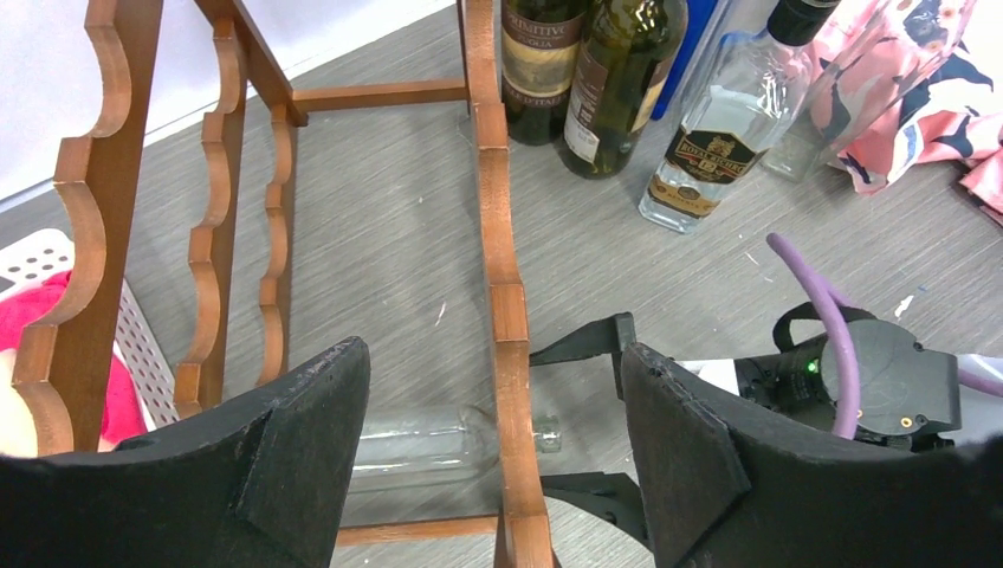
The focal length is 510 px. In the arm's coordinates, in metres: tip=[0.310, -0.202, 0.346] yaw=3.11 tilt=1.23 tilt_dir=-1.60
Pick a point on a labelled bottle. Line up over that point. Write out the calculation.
Labelled bottle: pixel (426, 446)
Where the gripper would land: (496, 394)
Gap right in the picture ≈ -0.065 m
Gap up in the picture ≈ -0.009 m
Picture right, in the arm's axes = (cos(yaw), sin(yaw)) = (cos(3.11), sin(3.11)) = (-1.000, 0.032)
Picture up, in the arm's axes = (-sin(yaw), cos(yaw)) = (-0.032, -1.000)
Move = gap right × picture right + gap up × picture up = -0.065 × (-1.000, 0.032) + (-0.009) × (-0.032, -1.000) = (0.065, 0.007) m
New position = tip + move = (0.310, -0.202) + (0.065, 0.007) = (0.375, -0.195) m
Length of the move = √(0.065² + 0.007²) = 0.065 m
Lined up already (within 0.02 m)? 0.065 ≥ 0.02, so no
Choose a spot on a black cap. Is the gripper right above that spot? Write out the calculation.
Black cap: pixel (795, 26)
Where the gripper would land: (496, 394)
Gap right in the picture ≈ 0.172 m
Gap up in the picture ≈ 0.207 m
Picture right, in the arm's axes = (cos(yaw), sin(yaw)) = (cos(3.11), sin(3.11)) = (-1.000, 0.032)
Picture up, in the arm's axes = (-sin(yaw), cos(yaw)) = (-0.032, -1.000)
Move = gap right × picture right + gap up × picture up = 0.172 × (-1.000, 0.032) + 0.207 × (-0.032, -1.000) = (-0.179, -0.201) m
New position = tip + move = (0.310, -0.202) + (-0.179, -0.201) = (0.131, -0.403) m
Length of the move = √((-0.179)² + (-0.201)²) = 0.269 m
Lined up (within 0.02 m)? 0.269 ≥ 0.02, so no
